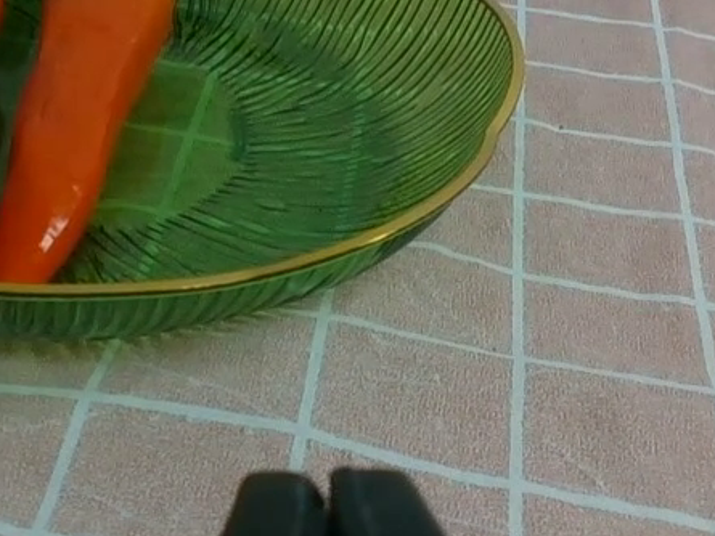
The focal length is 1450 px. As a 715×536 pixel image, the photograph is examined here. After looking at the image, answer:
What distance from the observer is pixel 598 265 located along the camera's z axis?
39.5cm

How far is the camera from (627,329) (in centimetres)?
37.4

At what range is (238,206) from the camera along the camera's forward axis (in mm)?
393

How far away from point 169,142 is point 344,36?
0.076m

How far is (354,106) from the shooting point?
43.6 cm

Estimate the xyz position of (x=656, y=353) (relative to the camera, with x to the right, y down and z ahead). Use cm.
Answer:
(7.4, 2.1, 36.8)

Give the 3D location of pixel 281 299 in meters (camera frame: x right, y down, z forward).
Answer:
(-0.017, 0.007, 0.330)

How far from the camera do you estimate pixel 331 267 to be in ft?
1.078

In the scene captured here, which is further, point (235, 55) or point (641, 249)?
point (235, 55)

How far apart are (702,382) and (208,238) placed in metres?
0.129

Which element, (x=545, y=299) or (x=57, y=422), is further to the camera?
(x=545, y=299)

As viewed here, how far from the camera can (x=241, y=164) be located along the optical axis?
0.410 metres

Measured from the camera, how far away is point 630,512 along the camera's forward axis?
32.2cm

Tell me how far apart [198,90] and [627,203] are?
0.131 meters

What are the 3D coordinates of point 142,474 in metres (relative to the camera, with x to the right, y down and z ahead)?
(-0.045, 0.044, 0.307)

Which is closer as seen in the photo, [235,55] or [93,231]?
[93,231]

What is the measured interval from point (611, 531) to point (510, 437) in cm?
3.2

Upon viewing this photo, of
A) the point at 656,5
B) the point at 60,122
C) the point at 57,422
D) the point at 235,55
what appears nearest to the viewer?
the point at 57,422

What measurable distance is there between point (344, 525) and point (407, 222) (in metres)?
0.228

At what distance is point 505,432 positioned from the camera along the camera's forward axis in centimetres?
33.5

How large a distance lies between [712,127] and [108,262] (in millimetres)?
205

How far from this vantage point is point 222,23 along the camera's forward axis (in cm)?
46.6

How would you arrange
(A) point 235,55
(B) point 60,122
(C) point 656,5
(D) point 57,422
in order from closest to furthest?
(D) point 57,422
(B) point 60,122
(A) point 235,55
(C) point 656,5
